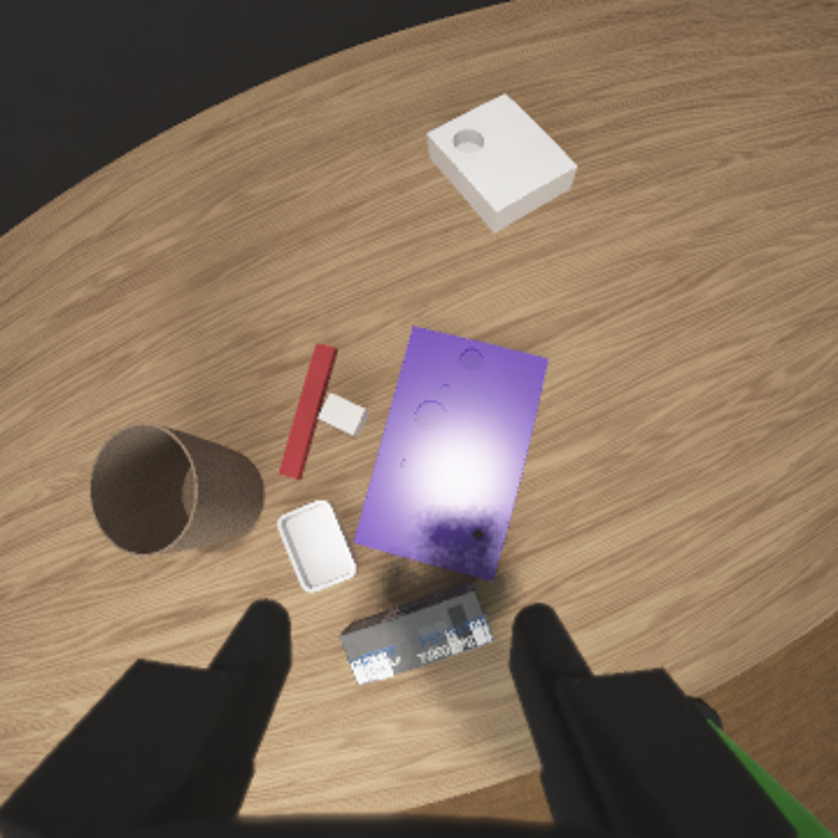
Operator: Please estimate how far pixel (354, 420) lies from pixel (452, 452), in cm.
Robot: Roughly 9.1 centimetres
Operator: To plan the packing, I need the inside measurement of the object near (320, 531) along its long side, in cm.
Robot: Roughly 6.8 centimetres
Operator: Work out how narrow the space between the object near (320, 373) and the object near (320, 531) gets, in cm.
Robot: Roughly 2.6 centimetres
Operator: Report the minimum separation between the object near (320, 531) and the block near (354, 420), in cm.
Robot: Roughly 6.3 centimetres
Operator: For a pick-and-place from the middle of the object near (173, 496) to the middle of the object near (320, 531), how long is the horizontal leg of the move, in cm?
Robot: Roughly 10.9 centimetres
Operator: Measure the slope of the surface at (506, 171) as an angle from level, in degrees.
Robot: Roughly 0 degrees
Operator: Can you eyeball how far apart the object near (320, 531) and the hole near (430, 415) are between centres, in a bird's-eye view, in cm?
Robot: Roughly 15.5 centimetres
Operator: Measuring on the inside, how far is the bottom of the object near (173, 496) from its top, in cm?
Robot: Roughly 14.0 centimetres
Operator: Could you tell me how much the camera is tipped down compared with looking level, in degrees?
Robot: Roughly 80 degrees
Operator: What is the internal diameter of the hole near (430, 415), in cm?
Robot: Roughly 2.8 centimetres
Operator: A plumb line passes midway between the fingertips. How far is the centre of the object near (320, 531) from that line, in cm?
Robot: Roughly 11.2 centimetres
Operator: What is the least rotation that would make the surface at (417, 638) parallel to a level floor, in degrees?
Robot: Roughly 0 degrees
